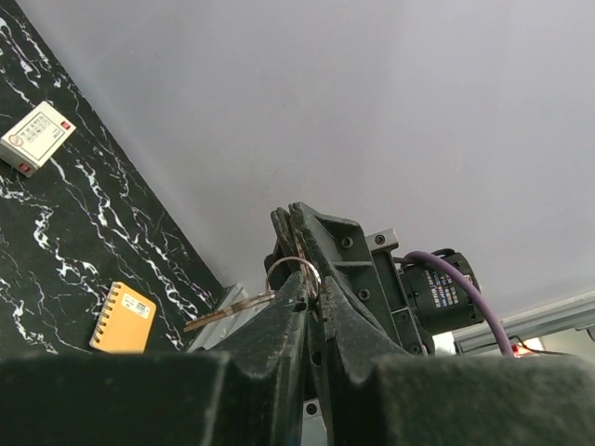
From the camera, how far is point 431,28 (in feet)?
1.871

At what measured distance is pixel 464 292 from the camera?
0.280 meters

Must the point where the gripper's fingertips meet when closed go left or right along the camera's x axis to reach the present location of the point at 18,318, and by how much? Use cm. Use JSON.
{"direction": "left", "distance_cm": 34.1}

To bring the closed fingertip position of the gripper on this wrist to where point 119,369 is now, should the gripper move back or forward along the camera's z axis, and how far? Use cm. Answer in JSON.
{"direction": "back", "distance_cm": 11.6}

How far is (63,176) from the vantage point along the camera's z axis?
634 millimetres

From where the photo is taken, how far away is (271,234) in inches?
31.33

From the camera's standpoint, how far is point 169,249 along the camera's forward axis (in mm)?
757

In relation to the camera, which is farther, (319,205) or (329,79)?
(319,205)

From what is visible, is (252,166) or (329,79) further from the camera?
(252,166)

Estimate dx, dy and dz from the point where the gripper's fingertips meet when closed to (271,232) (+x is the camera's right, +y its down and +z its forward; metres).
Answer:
(-0.054, 0.000, 0.645)

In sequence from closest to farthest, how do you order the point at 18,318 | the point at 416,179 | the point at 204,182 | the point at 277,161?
the point at 18,318 < the point at 416,179 < the point at 277,161 < the point at 204,182

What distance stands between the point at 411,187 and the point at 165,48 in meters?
0.480

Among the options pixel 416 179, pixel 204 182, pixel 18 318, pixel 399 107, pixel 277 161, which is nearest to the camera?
pixel 18 318

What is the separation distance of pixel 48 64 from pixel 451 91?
668 mm

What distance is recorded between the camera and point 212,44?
2.198 ft

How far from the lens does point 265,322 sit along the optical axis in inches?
3.59

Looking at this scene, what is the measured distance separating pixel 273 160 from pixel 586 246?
0.559 m

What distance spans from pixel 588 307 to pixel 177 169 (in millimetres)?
791

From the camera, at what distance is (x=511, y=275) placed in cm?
70.8

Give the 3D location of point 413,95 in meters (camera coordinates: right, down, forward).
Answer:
(0.180, -0.199, 0.616)

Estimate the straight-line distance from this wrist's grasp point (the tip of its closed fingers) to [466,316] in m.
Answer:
0.178

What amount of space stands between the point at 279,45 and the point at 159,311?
47.6 cm

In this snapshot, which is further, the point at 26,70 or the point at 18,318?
the point at 26,70

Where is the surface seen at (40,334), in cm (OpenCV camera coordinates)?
(-31.8, 13.8, 50.9)

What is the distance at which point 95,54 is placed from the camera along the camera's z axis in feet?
2.401

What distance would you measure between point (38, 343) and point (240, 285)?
41.6 cm

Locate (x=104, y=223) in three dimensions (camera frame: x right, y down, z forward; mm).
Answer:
(-308, 1, 658)
